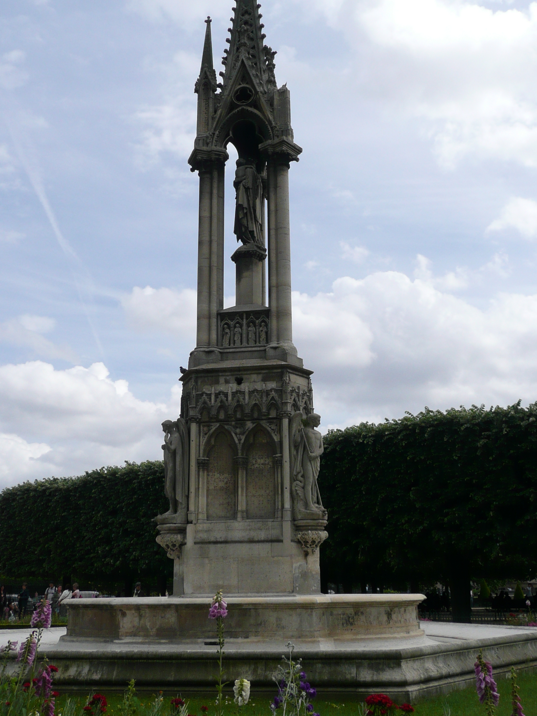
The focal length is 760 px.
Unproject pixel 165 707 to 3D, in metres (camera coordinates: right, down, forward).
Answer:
(-1.22, 4.15, 9.20)

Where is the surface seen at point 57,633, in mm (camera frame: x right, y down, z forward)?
(-4377, 5725, 16025)

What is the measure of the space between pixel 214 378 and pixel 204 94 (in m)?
6.95

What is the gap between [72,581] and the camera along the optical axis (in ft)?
138

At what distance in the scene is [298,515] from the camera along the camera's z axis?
47.1 ft

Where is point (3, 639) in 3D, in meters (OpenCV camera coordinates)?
(-4.68, 4.96, 13.62)

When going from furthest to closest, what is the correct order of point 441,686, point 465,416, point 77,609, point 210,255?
point 465,416
point 210,255
point 77,609
point 441,686

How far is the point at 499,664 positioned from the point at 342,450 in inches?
747

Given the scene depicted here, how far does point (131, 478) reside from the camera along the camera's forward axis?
1408 inches

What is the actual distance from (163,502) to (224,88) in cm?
2134

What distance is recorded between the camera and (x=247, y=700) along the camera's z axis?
5.99 meters

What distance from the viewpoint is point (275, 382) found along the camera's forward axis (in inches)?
591

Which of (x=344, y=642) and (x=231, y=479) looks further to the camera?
(x=231, y=479)

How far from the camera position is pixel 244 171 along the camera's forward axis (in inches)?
685

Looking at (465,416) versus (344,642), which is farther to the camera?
(465,416)

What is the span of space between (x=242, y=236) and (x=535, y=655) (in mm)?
10080

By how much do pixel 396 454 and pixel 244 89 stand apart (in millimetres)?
16702

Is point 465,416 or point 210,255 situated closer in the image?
point 210,255

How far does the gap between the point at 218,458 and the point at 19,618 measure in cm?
2071

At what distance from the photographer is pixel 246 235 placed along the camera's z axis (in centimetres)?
1693

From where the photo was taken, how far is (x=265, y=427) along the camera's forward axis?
14.8 m

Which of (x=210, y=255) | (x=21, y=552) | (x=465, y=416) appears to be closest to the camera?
(x=210, y=255)

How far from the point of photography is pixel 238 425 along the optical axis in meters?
14.9
